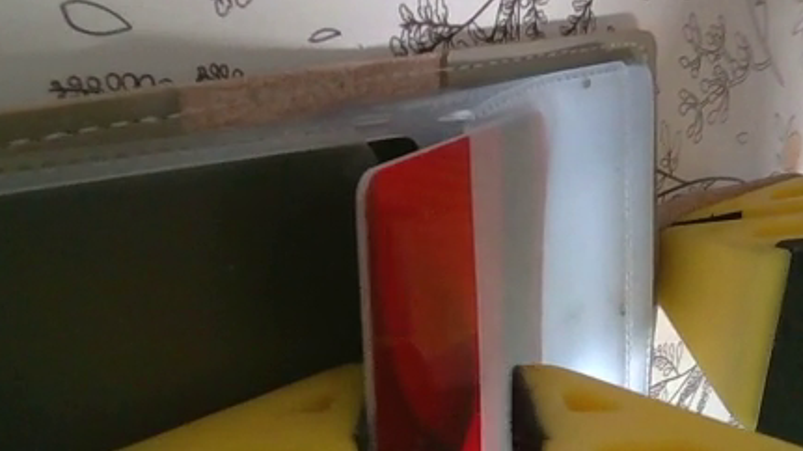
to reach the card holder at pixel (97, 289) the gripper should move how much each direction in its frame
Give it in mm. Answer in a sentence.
From the current fingertip position, the card holder at pixel (97, 289) is reached by moving 37 mm to the left, 25 mm up and 10 mm back.

